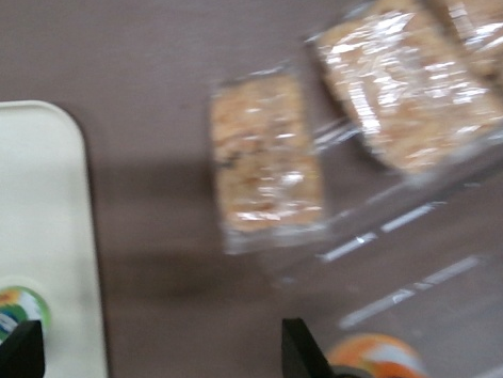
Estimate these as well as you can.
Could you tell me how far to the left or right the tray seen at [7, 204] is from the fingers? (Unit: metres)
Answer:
0.133 metres to the left
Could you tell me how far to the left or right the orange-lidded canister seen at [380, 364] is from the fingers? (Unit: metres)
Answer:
0.103 metres to the right
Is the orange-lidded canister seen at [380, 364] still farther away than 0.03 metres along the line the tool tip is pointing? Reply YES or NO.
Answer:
YES
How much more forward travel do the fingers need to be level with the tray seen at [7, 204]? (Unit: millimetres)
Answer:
162 millimetres
